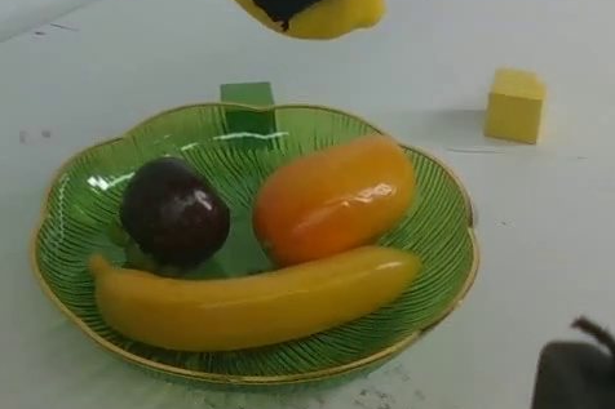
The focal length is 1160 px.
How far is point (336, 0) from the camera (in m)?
0.555
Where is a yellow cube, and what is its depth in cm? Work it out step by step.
Location: (517, 87)
Edge pixels: (510, 139), (520, 70)
Span in the image = sqrt((520 - 510)**2 + (139 - 70)**2) = 70 px
True span ~ 4.7 cm
Depth = focal length * true span / span in the image = 1160 * 4.7 / 70 = 77.9 cm
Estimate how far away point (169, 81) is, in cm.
87.5
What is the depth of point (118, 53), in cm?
91.2
